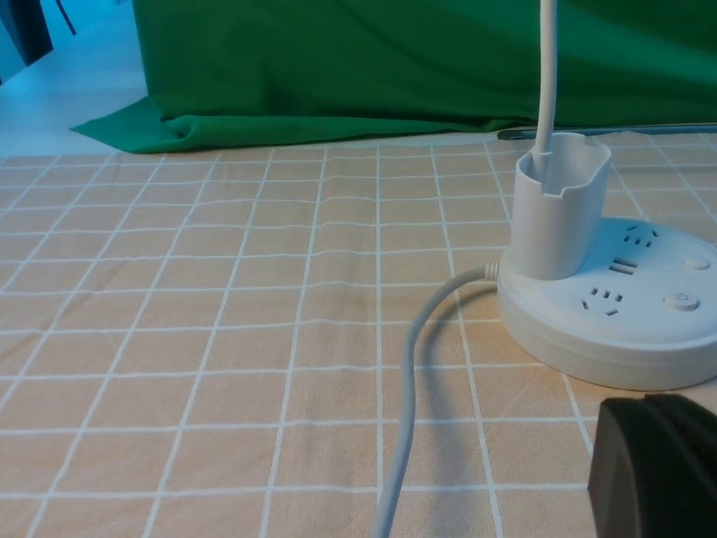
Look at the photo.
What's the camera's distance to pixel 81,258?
440 mm.
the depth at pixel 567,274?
341 mm.
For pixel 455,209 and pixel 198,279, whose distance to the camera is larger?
Pixel 455,209.
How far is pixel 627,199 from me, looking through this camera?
478 mm.
